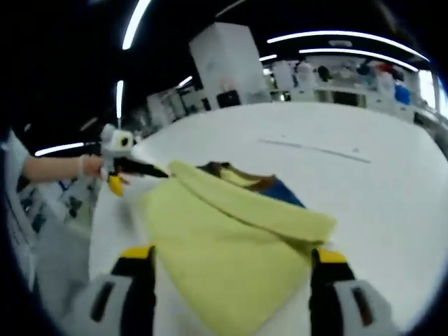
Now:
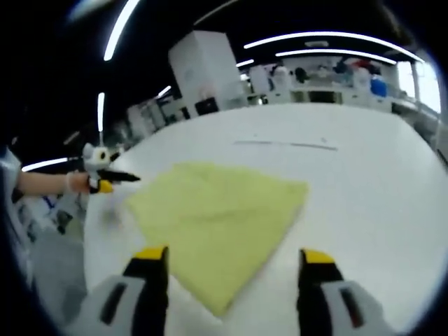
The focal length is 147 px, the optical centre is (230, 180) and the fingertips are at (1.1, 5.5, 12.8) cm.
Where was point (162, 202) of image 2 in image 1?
[178, 203]
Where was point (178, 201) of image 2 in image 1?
[195, 204]
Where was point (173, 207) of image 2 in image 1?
[189, 211]
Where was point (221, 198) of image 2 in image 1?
[242, 208]
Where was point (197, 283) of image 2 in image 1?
[209, 308]
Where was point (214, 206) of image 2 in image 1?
[234, 218]
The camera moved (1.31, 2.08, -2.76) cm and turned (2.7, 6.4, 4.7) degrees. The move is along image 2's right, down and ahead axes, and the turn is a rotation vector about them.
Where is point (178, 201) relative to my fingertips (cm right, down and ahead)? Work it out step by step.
Match in image 1: (195, 204)
Lens distortion: small
Without the rotation = (195, 204) rotated by (-2.7, -6.4, -4.7) degrees = (179, 216)
Disparity in y = 216 − 201 = 15 px
Pixels from centre = 216 − 180 = 36 px
Depth = (focal length × move down − pixels from centre × move ahead) / disparity = (147 × 2.08 − 36 × (-2.76)) / 15 = (305.76 − (-99.36)) / 15 = 405.12 / 15 = 27.0 cm
Right of the camera ≈ -10.0 cm
Down from the camera ≈ 4.0 cm
Offset = (right, down, depth) − fingertips = (-10.0, 4.0, 27.0) − (1.1, 5.5, 12.8) = (-11.1, -1.5, 14.2) cm
Would the fingertips close on that exact spot? no
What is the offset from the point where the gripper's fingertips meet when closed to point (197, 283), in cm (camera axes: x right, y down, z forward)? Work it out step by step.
Match in image 1: (209, 308)
Lens distortion: too large to triangulate
Depth by eye ≈ 13.5 cm
Right of the camera ≈ -3.7 cm
Down from the camera ≈ 11.8 cm
Offset = (right, down, depth) − fingertips = (-3.7, 11.8, 13.5) − (1.1, 5.5, 12.8) = (-4.8, 6.3, 0.7) cm
Would the fingertips close on that exact spot? no
